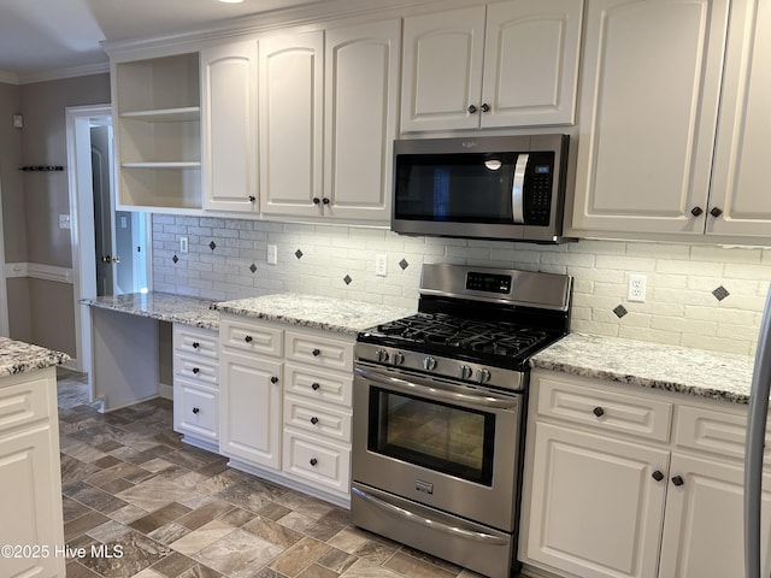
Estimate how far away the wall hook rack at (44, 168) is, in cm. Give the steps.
Endpoints: (19, 168), (64, 168)
True size ≈ 37.4 cm
Size in pixels = 64 - 19 = 45 px
Focal length ≈ 560 px
Distance from the camera = focal length · true size / size in pixels = 560 · 37.4 / 45 = 465.4 cm
